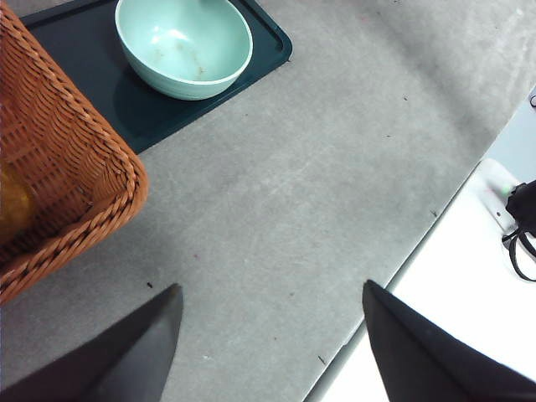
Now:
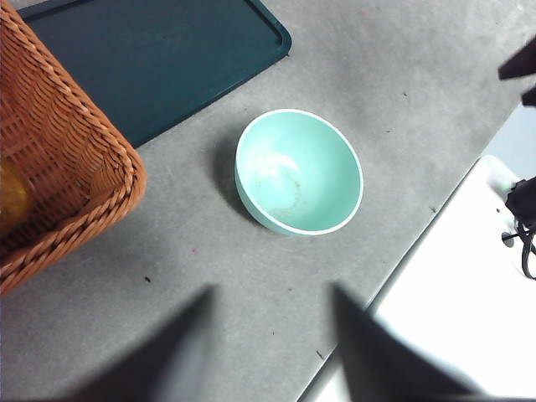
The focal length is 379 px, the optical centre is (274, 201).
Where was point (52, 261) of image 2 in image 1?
[54, 268]
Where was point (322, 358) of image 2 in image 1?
[324, 364]
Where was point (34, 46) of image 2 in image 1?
[37, 53]
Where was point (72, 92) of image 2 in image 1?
[74, 99]
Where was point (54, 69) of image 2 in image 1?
[56, 76]
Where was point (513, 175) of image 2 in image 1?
[513, 178]
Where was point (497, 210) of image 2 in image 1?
[498, 214]
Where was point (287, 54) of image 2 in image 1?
[288, 60]
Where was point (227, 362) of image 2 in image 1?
[229, 367]
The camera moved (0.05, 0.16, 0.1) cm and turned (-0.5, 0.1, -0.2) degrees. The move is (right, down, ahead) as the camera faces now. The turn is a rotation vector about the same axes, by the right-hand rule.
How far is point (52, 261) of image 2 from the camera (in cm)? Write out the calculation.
Match in image 1: (54, 268)
Lens distortion: small
Without the rotation = (54, 268) rotated by (0.5, -0.1, 0.2) degrees = (53, 264)
Shift in y = 264 − 261 = 3 px, too small to triangulate
Estimated depth ≈ 23.0 cm
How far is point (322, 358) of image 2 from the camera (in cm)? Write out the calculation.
Match in image 1: (324, 364)
Lens distortion: small
Without the rotation = (324, 364) rotated by (0.5, -0.1, 0.2) degrees = (323, 360)
Shift in y = 360 − 358 = 2 px, too small to triangulate
Estimated depth ≈ 33.0 cm
